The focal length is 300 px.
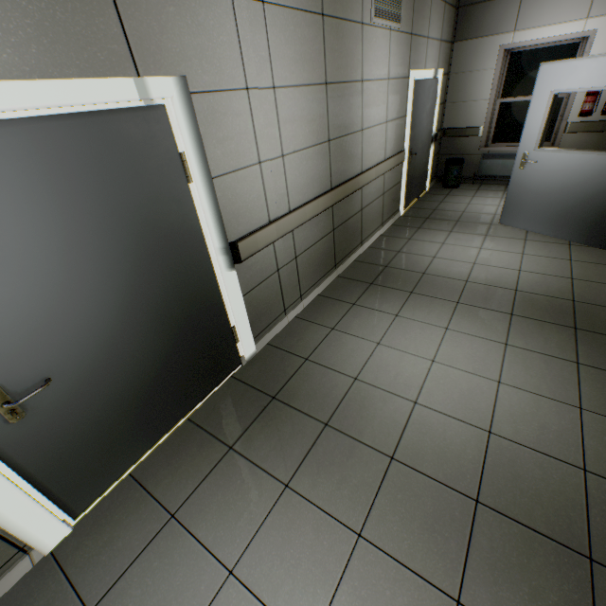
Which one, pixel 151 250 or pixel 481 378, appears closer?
pixel 151 250

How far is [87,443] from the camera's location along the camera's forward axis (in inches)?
70.9

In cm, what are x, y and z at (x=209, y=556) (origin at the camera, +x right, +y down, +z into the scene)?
(-51, 139, 166)

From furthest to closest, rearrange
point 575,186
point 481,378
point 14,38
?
point 575,186 → point 481,378 → point 14,38

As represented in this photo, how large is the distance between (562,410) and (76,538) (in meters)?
3.27

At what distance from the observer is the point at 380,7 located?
11.0ft

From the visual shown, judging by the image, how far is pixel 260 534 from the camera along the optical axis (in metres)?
1.72

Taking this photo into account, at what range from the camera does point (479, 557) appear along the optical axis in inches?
60.7

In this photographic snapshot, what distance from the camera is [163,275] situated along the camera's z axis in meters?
1.95

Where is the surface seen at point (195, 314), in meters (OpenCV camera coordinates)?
(-0.79, 0.09, 2.24)

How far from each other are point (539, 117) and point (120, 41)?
4798 millimetres

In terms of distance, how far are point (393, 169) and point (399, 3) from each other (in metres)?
1.95

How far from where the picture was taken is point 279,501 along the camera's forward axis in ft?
6.08

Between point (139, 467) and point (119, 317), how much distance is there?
1.12 m

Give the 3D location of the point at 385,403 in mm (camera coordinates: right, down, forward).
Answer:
(641, 781, 2346)

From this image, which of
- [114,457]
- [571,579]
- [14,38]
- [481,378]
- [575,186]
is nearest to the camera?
[14,38]

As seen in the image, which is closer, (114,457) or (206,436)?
(114,457)

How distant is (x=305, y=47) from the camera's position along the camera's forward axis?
2551 mm

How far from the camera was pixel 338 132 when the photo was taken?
3.28 m

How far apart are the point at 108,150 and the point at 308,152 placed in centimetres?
187

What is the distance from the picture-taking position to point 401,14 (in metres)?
3.81

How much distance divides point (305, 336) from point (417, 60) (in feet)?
15.3
